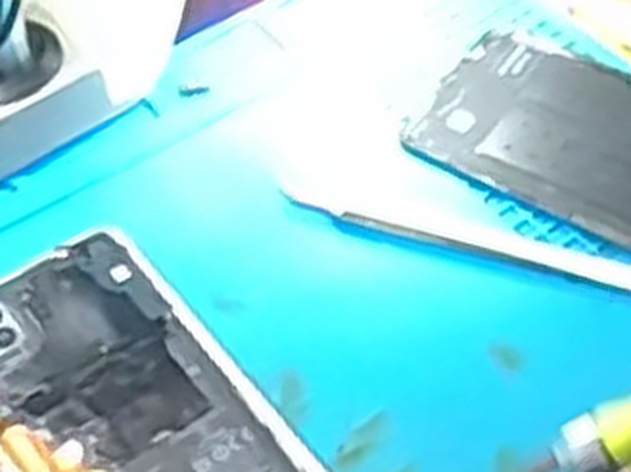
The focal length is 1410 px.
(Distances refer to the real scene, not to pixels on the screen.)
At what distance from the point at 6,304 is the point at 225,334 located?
7.0 cm

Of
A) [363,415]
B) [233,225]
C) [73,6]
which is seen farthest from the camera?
[73,6]

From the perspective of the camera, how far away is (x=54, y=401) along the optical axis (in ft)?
1.414

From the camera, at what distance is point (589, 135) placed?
49.2 cm

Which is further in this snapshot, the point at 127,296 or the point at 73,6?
the point at 73,6

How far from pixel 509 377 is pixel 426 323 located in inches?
1.30

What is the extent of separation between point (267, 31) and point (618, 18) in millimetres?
134

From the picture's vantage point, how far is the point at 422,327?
17.70 inches

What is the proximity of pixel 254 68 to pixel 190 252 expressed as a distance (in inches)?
3.51

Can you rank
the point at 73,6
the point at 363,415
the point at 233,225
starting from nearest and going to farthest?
the point at 363,415 → the point at 233,225 → the point at 73,6

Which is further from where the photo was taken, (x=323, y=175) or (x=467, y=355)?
(x=323, y=175)

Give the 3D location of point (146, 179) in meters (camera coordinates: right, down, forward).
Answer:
(-0.058, -0.020, 0.491)

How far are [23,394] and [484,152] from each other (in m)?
0.175

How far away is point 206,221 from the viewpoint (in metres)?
0.478

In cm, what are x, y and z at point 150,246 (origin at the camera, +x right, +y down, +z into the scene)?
(-5.4, 0.3, 47.1)

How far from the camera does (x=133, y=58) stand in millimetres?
530

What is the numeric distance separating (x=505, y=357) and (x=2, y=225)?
17.6 centimetres

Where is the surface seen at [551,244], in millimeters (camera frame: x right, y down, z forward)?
(78, 3, 463)

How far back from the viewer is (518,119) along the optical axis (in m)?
0.500

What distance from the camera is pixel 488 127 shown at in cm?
49.9

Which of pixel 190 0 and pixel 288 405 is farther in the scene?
pixel 190 0

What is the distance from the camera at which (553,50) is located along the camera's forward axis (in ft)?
1.707

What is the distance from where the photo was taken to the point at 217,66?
52.8 centimetres
